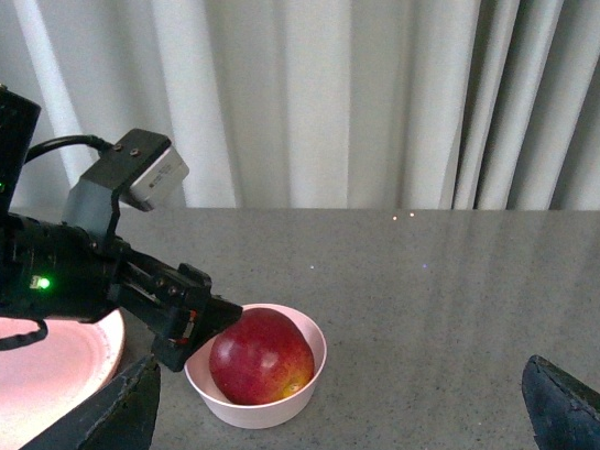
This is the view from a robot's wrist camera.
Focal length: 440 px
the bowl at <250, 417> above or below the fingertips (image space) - Below.
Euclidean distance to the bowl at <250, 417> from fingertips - 27 centimeters.
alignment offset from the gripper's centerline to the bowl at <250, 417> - 5 centimeters to the left, 21 centimeters down.
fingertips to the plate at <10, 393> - 27 centimeters to the left, 22 centimeters down, 21 centimeters forward.
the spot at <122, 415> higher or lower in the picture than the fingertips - Lower.
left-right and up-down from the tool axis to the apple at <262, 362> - 4 centimeters to the left, 16 centimeters down.
